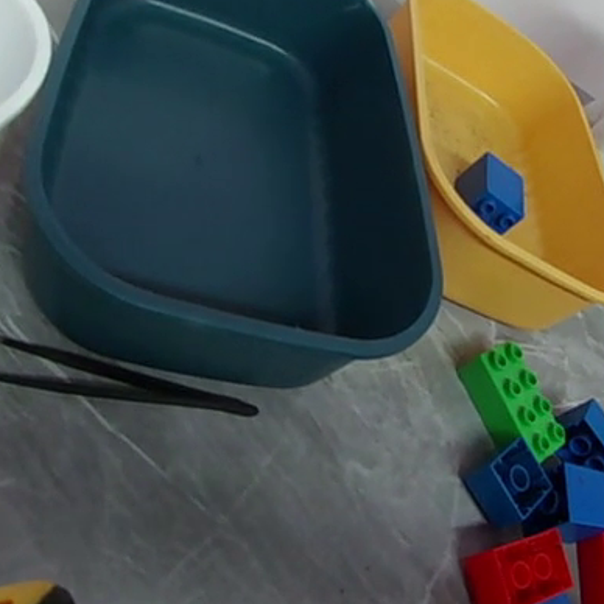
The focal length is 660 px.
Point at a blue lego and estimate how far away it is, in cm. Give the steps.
Location: (491, 187)
Edges: (470, 166), (522, 218)
Size in the image = √((522 − 470)² + (218 − 166)²) = 74 px
True size ≈ 4.6 cm
Depth = focal length × true size / size in the image = 660 × 4.6 / 74 = 41.0 cm
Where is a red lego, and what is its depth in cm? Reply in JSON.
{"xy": [517, 575], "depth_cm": 27.3}
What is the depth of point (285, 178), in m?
0.328
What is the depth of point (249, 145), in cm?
32.3
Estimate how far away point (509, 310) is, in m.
0.354
